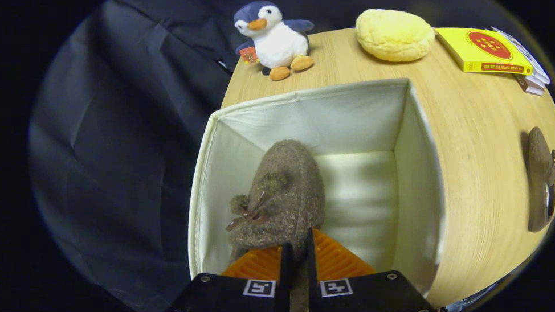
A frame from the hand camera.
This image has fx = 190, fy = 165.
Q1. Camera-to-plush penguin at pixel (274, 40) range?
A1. 321 mm

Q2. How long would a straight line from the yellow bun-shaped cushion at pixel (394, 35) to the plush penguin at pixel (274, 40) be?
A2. 238 mm

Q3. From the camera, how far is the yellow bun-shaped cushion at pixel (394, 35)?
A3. 210 mm

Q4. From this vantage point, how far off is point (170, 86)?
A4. 626 mm

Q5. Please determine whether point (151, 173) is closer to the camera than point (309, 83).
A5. No

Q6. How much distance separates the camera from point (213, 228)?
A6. 170 mm

